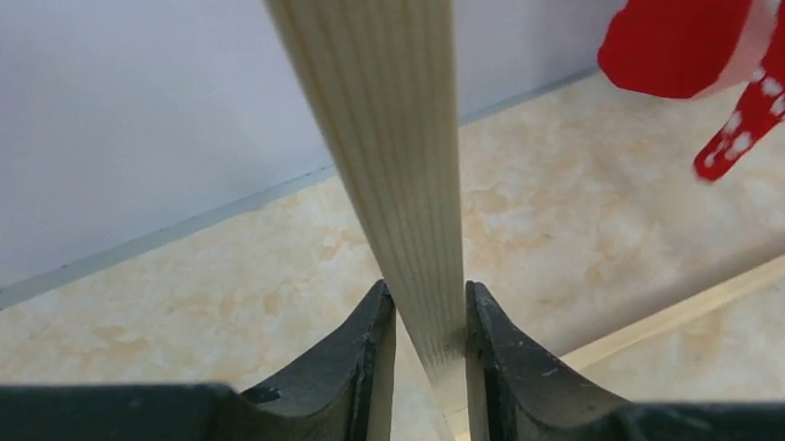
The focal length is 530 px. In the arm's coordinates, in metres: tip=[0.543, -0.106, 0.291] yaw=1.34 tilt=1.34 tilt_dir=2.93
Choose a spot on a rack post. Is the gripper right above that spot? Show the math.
Rack post: pixel (380, 118)
Where the gripper would land: (461, 416)
Gap right in the picture ≈ 0.002 m
Gap up in the picture ≈ -0.010 m (measured in the arm's xy plane; from this camera angle, the point appears above the landing spot)
Picture right, in the arm's axes = (cos(yaw), sin(yaw)) = (cos(1.34), sin(1.34)) = (0.229, 0.973)
Picture up, in the arm's axes = (-sin(yaw), cos(yaw)) = (-0.973, 0.229)
Move = gap right × picture right + gap up × picture up = 0.002 × (0.229, 0.973) + (-0.010) × (-0.973, 0.229) = (0.010, 0.000) m
Target = tip + move = (0.543, -0.106) + (0.010, 0.000) = (0.553, -0.106) m
Distance to move = √(0.010² + 0.000²) = 0.010 m
Lined up (within 0.02 m)? 0.010 < 0.02, so yes
